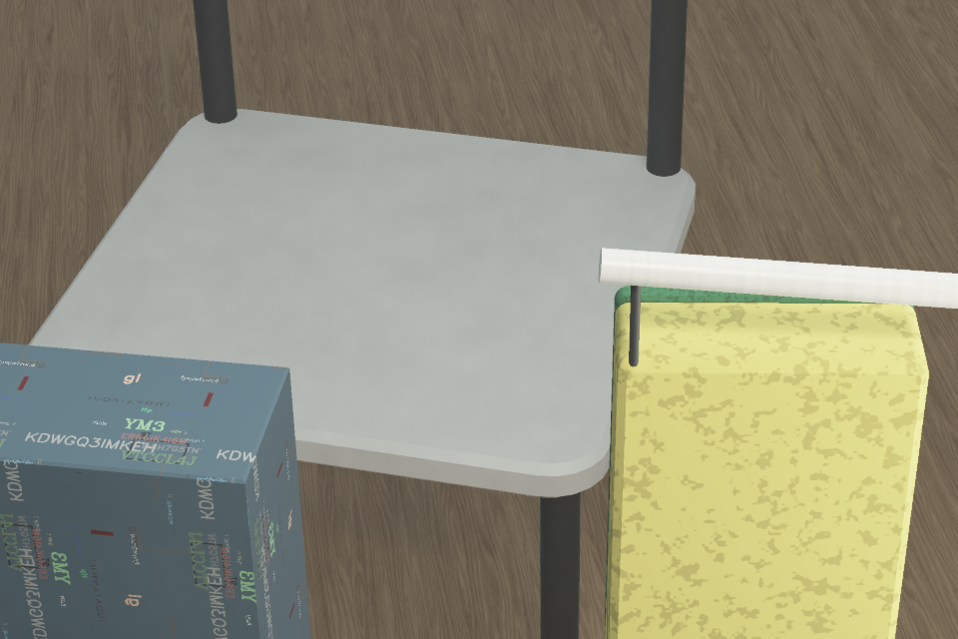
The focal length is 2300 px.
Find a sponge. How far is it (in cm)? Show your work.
Location: (760, 466)
Endpoints: (610, 461), (915, 471)
Size in the image = √((915 - 610)² + (471 - 461)²) = 305 px
Physical size ≈ 7.1 cm
Distance from the camera = focal length × physical size / size in the image = 2300 × 7.1 / 305 = 53.5 cm
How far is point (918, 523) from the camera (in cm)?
220.3
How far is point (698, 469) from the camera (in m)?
0.539
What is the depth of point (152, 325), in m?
1.695
